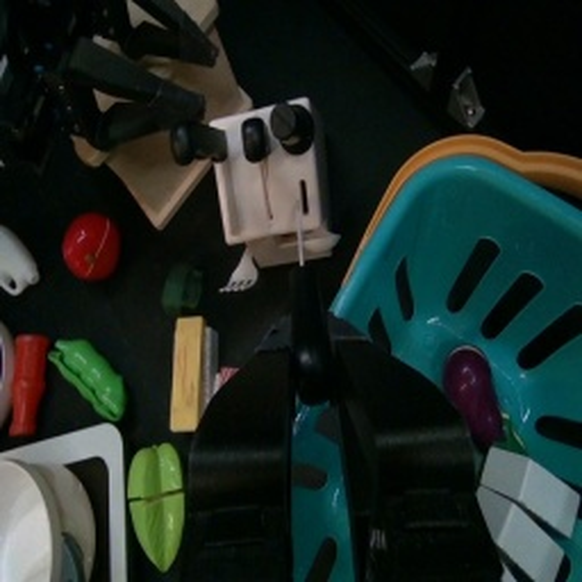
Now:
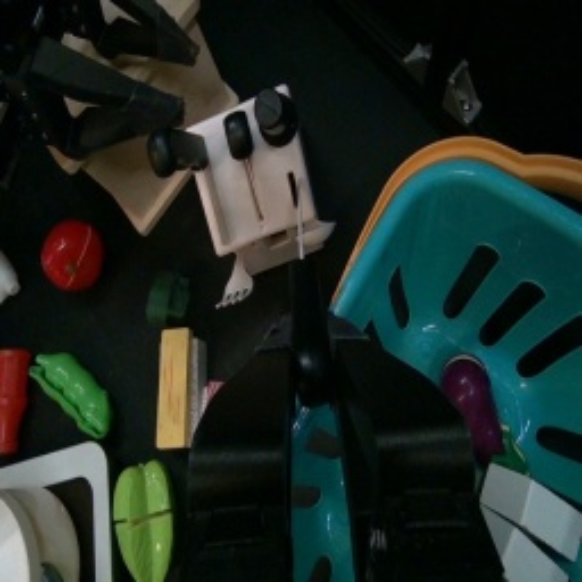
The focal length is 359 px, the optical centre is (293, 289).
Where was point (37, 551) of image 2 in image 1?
[58, 521]
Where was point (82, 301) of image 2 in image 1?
[100, 291]
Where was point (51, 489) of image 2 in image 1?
[69, 467]
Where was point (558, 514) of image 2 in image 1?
[554, 493]
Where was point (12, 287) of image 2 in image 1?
[32, 277]
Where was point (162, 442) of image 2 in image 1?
[176, 424]
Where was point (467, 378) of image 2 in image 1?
[469, 368]
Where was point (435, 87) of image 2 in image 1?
[440, 92]
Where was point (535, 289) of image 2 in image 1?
[533, 281]
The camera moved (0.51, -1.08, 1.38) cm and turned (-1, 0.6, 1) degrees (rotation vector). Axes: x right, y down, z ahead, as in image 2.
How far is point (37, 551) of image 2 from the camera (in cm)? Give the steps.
In image 1: (58, 521)
Lens distortion: small, but non-square pixels can throw off triangulation
Depth by eye ≈ 24.6 cm
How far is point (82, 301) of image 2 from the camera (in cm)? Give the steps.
In image 1: (100, 291)
Lens distortion: small
Without the rotation = (100, 291) rotated by (1, -0.6, -1) degrees = (95, 288)
Shift in x = 95 - 82 = 13 px
Pixels from centre = 95 - 293 = -198 px
Depth = (focal length · move right - pixels from centre · move ahead) / shift = (359 · 0.51 - (-198) · 1.38) / 13 = (183.09 - (-273.24)) / 13 = 456.33 / 13 = 35.1 cm
